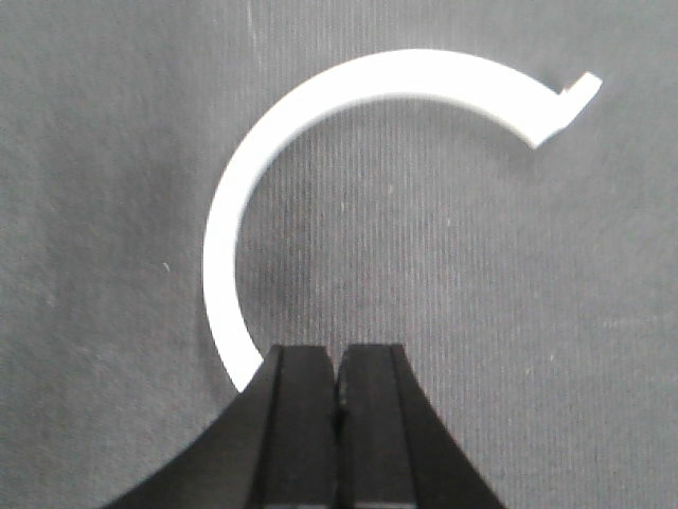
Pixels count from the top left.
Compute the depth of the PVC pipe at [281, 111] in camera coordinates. It's roughly 0.209 m from the lens.
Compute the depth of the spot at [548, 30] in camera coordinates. It's roughly 0.234 m from the lens.
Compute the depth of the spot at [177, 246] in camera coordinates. It's roughly 0.208 m from the lens.
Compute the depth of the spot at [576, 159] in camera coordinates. It's roughly 0.228 m from the lens.
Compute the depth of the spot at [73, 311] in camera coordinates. It's roughly 0.202 m from the lens.
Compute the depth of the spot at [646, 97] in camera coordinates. It's roughly 0.236 m from the lens.
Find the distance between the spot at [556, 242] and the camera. Approximately 0.223 m.
